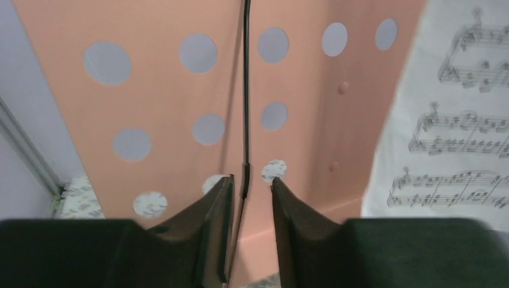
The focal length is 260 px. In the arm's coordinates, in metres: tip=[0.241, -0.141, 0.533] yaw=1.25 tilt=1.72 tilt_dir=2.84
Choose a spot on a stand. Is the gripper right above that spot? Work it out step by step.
Stand: pixel (162, 96)
Going straight down, the gripper lands at: (244, 242)
Gap right in the image ≈ -0.051 m
Gap up in the image ≈ 0.019 m
Image right, in the arm's axes = (cos(yaw), sin(yaw)) = (cos(1.25), sin(1.25)) = (0.315, 0.949)
Image up, in the arm's axes = (-sin(yaw), cos(yaw)) = (-0.949, 0.315)
Move = gap right × image right + gap up × image up = -0.051 × (0.315, 0.949) + 0.019 × (-0.949, 0.315) = (-0.034, -0.042) m
Goal = tip + move = (0.241, -0.141) + (-0.034, -0.042) = (0.207, -0.183) m
Length of the move = √((-0.034)² + (-0.042)²) = 0.054 m
Lined up (within 0.02 m)? 0.054 ≥ 0.02, so no
